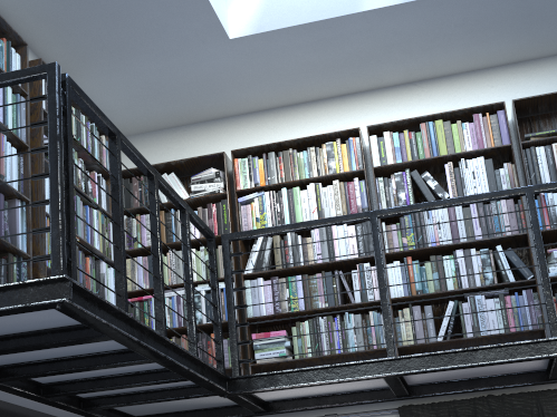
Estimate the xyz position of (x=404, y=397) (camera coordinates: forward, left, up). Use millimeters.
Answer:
(6021, -760, -1146)

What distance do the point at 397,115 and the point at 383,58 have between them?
47cm

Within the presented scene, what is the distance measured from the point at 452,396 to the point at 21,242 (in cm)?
286

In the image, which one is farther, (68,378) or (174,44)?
(174,44)

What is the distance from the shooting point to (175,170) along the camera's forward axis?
676 centimetres

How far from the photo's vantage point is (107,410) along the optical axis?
5936 millimetres

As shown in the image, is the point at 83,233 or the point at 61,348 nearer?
the point at 61,348

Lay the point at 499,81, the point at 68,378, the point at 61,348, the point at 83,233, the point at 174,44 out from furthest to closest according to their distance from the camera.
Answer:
the point at 499,81
the point at 174,44
the point at 83,233
the point at 68,378
the point at 61,348

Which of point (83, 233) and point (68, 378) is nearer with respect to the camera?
point (68, 378)

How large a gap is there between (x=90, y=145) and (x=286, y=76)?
1.43m

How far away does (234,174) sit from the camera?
6.52 metres

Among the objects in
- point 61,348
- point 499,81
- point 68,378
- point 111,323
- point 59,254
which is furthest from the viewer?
point 499,81

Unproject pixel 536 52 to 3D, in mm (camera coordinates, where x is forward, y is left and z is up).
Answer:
(6539, -1645, 994)

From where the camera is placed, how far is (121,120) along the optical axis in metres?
6.84

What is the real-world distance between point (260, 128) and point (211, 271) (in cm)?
165

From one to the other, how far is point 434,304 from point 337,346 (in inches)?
27.0

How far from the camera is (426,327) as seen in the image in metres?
5.94

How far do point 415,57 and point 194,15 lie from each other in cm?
156

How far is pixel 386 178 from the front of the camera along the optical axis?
6289mm

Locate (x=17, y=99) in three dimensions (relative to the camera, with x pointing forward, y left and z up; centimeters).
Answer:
(482, 129, 54)

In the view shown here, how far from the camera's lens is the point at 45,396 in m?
5.02

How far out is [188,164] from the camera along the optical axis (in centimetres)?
668

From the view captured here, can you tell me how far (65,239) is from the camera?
11.2 ft
